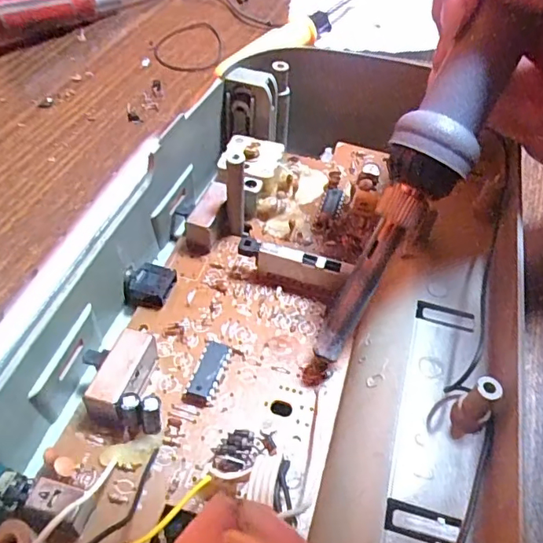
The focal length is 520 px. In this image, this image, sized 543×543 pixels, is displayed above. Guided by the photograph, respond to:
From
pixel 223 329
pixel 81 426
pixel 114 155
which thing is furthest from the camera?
pixel 114 155

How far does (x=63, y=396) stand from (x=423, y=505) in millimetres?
101

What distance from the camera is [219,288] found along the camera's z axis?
175mm

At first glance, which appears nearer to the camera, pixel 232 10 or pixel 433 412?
pixel 433 412

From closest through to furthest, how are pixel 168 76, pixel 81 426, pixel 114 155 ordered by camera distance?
1. pixel 81 426
2. pixel 114 155
3. pixel 168 76

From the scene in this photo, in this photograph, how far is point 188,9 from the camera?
35.7 cm

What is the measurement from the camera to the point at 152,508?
0.127m

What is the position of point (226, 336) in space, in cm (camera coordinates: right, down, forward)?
(-1.4, 2.0, 16.3)

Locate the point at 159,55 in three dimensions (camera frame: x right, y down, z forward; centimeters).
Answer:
(-6.6, -12.8, 31.8)

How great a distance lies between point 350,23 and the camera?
1.220 ft

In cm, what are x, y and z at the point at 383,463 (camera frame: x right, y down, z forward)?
(2.7, 4.6, 12.2)

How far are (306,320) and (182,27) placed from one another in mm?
249

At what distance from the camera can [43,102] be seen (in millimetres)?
275

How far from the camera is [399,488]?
0.119 meters

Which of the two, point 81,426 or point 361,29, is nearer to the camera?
point 81,426

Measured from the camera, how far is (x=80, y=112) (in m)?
0.273

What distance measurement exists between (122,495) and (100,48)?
27.3 centimetres

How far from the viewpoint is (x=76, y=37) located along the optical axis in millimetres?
320

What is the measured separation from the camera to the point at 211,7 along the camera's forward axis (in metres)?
0.365

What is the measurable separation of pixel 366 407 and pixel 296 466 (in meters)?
0.024

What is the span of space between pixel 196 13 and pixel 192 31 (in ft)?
0.081

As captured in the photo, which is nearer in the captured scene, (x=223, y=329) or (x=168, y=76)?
(x=223, y=329)

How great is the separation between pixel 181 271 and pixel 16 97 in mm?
165
